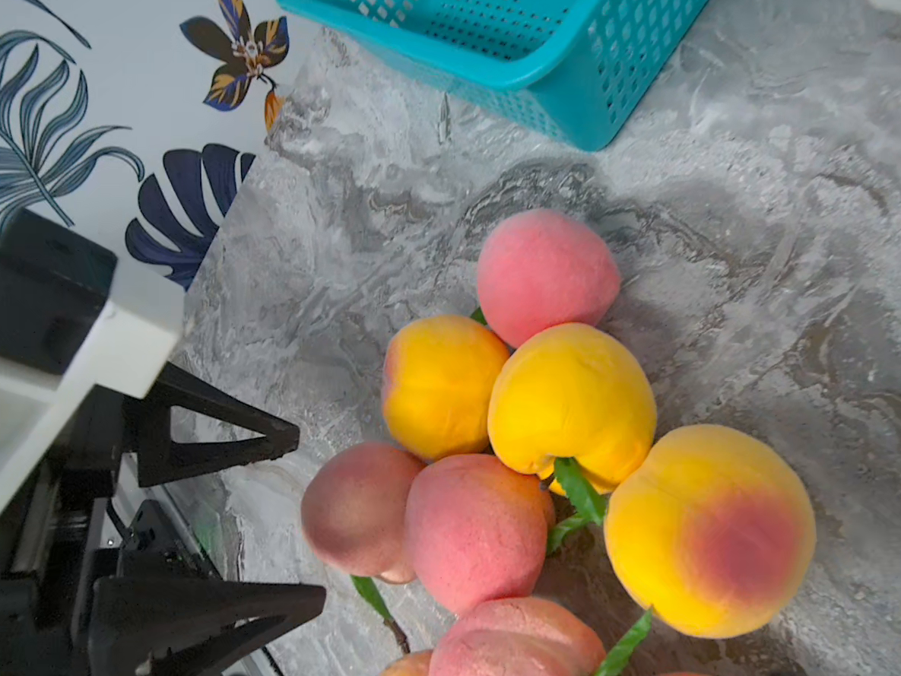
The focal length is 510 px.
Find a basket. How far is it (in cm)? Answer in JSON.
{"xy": [523, 36], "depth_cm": 40.6}
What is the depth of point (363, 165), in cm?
48.2
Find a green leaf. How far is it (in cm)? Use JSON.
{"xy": [624, 648], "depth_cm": 19.6}
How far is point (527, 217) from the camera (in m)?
0.27
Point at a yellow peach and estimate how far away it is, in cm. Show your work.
Pixel: (711, 515)
Opposite edges: (650, 606), (779, 456)
Apparent span = sqrt((779 - 650)**2 + (606 - 456)**2) = 198 px
Actual span ~ 7.1 cm
Distance from the camera = focal length * actual span / apparent span = 510 * 7.1 / 198 = 18.3 cm
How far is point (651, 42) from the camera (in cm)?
29.9
